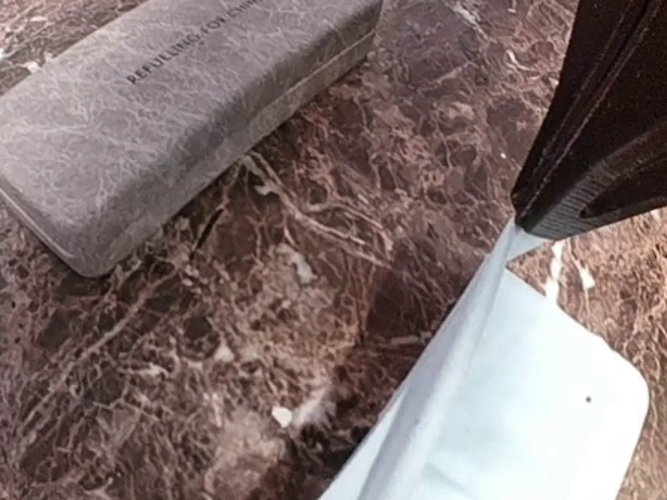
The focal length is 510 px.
* **point column 372, row 167 vs point column 114, row 341 depth delta:** 4.8 cm.
* **depth gap point column 508, row 52 vs point column 221, row 221:** 8.0 cm.
* **which farther point column 337, row 341 or point column 591, row 191:** Point column 337, row 341.
* **range to point column 311, row 311:** 15.4 cm.
